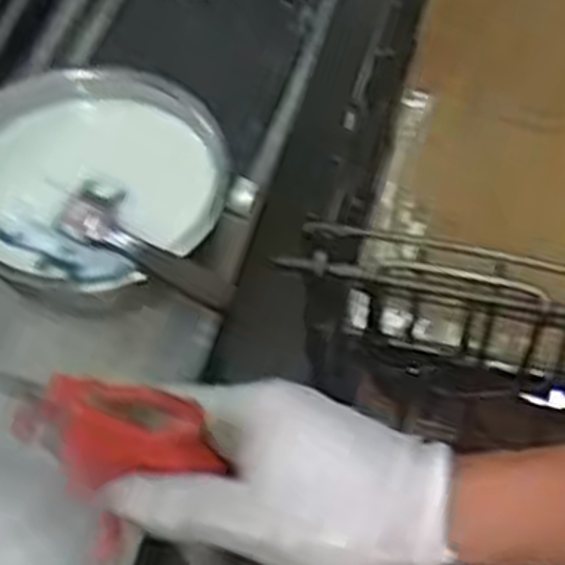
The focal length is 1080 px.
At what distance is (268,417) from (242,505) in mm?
32

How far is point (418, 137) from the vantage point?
80.4 centimetres

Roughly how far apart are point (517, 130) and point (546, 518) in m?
0.562

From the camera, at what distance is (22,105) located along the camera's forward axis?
70.0cm

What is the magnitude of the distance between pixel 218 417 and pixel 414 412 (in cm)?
43.6

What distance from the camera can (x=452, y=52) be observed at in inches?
34.53

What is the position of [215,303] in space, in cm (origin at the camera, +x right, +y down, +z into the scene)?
(-3.7, 1.2, 60.6)

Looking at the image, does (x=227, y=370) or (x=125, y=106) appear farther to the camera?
(x=227, y=370)

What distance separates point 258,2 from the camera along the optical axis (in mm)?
848

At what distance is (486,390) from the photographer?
28.72 inches

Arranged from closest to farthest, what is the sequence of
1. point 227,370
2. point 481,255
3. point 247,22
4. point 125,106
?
point 481,255 < point 125,106 < point 247,22 < point 227,370

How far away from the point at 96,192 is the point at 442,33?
0.333 meters

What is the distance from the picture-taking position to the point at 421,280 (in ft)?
2.121

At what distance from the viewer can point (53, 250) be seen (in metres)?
0.666

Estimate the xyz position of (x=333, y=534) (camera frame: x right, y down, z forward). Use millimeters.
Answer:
(17, 87, 367)

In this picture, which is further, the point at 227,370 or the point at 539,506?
the point at 227,370

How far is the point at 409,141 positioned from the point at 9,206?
0.289 metres

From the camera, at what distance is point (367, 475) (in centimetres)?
37.6

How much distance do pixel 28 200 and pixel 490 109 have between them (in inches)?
15.83

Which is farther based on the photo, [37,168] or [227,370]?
[227,370]

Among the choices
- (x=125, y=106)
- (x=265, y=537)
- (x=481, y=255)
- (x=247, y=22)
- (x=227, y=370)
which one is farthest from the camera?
(x=227, y=370)

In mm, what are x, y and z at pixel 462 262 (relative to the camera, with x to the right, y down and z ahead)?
(107, -12, 635)

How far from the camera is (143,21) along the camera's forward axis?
0.858 m
